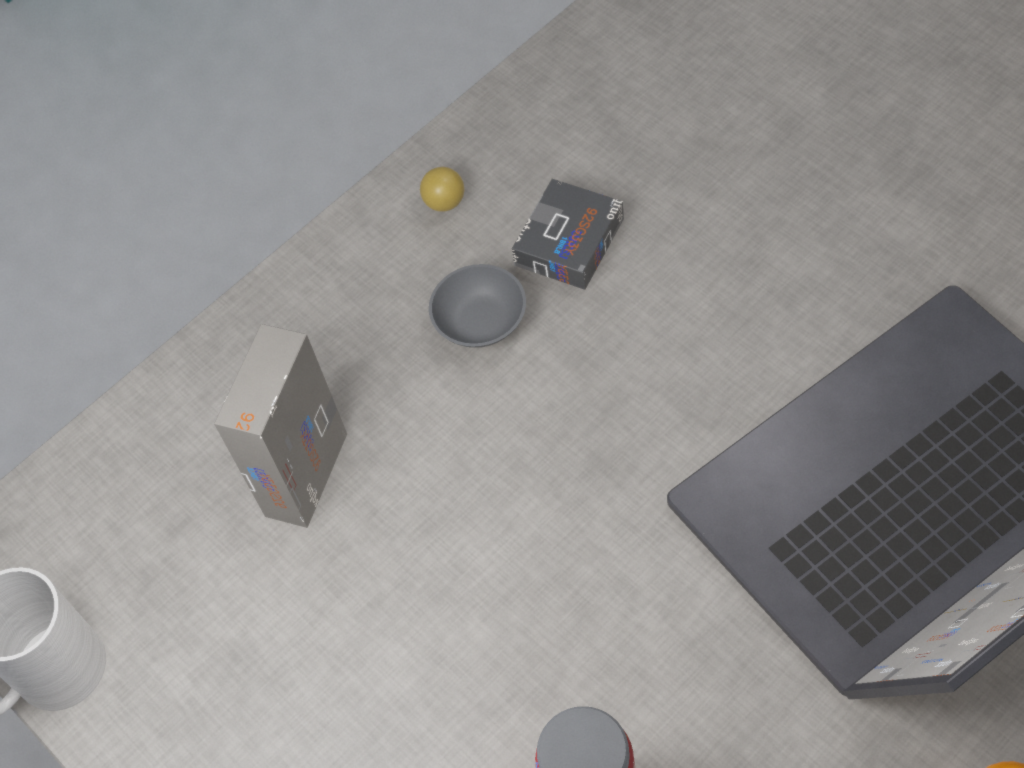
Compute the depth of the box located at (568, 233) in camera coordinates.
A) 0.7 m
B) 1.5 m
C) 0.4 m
B) 1.5 m
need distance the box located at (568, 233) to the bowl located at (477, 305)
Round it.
0.1 m
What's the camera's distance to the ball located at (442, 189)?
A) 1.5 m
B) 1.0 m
A) 1.5 m
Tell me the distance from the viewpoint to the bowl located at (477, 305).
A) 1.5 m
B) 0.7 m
A) 1.5 m
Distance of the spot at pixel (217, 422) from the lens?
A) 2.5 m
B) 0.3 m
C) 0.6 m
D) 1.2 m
D) 1.2 m
